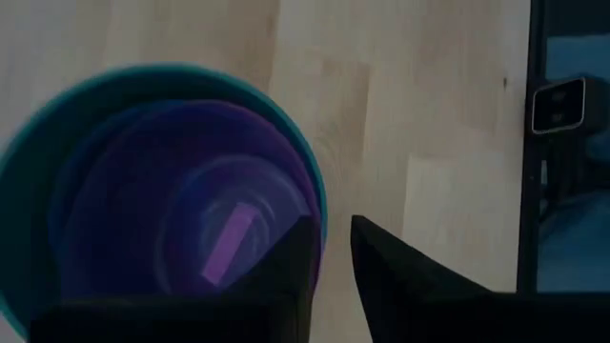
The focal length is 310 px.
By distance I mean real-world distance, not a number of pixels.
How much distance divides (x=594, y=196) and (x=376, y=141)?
0.732 feet

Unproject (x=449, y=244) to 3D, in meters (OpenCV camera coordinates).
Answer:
(0.124, 0.061, 0.268)

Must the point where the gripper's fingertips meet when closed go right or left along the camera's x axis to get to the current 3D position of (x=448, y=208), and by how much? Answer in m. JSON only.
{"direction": "right", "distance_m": 0.114}

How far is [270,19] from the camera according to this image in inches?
10.04

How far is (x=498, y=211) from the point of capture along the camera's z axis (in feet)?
0.912

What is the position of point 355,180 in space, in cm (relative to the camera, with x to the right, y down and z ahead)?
(4.1, 0.5, 25.8)

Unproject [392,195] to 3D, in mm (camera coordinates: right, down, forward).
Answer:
(72, 18, 262)

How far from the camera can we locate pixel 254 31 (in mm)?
252

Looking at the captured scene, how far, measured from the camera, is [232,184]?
0.214 meters

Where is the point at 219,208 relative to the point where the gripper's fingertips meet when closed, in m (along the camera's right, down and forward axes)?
(-0.072, 0.005, 0.107)

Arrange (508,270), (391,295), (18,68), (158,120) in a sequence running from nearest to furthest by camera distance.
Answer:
(391,295) < (158,120) < (18,68) < (508,270)

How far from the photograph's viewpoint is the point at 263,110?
17.9cm

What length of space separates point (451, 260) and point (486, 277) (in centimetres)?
3.8

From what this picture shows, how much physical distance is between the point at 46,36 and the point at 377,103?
0.854 feet

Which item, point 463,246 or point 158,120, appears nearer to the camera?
point 158,120

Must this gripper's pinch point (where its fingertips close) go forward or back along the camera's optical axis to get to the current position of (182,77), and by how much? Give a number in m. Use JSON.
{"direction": "forward", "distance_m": 0.057}

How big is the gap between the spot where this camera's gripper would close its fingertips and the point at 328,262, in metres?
0.149

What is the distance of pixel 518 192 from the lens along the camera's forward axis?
283 millimetres

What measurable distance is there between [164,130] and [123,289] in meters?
0.106

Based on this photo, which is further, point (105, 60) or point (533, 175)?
point (533, 175)

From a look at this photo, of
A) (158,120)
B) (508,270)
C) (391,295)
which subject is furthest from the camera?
(508,270)

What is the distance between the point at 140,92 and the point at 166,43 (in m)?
0.092

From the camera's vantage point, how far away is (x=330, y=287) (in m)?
0.249

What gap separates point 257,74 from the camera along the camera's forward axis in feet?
0.821

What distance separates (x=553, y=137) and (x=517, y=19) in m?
0.119

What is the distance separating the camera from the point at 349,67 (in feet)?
0.864

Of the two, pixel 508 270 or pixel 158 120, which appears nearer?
pixel 158 120
